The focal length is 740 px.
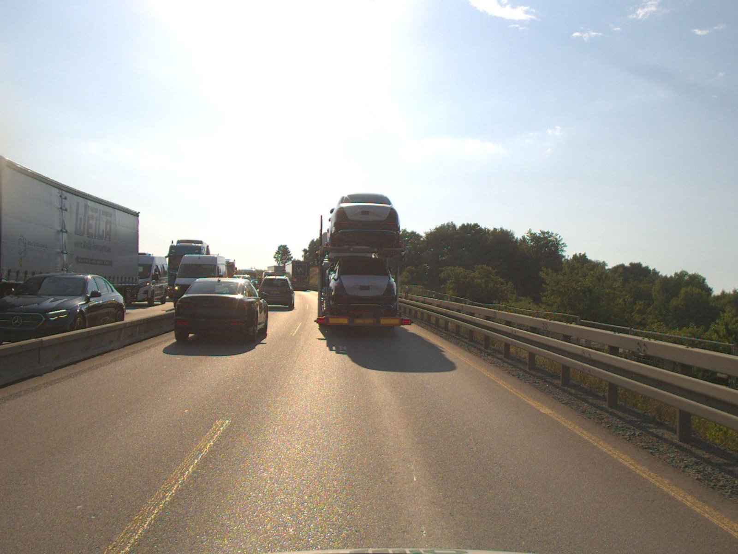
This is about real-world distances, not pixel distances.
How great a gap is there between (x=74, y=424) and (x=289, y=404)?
2440 mm

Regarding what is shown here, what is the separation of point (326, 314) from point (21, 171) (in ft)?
27.7

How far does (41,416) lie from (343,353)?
26.5 feet

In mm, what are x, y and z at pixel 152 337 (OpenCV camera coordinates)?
(-5318, 1415, 18349)

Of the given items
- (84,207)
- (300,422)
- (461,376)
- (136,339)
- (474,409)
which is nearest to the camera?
(300,422)

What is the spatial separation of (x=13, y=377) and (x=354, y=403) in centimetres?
473

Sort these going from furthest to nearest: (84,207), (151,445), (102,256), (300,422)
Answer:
(102,256), (84,207), (300,422), (151,445)

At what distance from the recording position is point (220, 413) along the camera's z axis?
8.31 meters

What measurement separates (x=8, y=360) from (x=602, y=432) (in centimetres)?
773

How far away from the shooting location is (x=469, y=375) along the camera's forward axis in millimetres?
12002

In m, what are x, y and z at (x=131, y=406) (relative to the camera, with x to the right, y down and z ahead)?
(-2.77, 1.44, 8.69)

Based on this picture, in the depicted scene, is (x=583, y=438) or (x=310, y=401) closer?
(x=583, y=438)

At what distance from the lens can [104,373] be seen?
37.7 feet

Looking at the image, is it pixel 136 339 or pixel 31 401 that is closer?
pixel 31 401

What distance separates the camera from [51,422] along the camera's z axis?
301 inches

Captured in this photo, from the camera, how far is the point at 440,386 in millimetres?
10761

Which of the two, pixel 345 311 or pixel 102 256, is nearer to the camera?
pixel 345 311

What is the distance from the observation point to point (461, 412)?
8.78 m

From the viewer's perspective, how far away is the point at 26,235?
19.0 meters

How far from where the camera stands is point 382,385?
35.5ft

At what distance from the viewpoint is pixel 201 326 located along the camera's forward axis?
15.8m

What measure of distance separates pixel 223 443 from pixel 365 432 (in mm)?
1425

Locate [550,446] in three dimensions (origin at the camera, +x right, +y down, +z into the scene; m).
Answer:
(1.68, 1.49, 6.90)
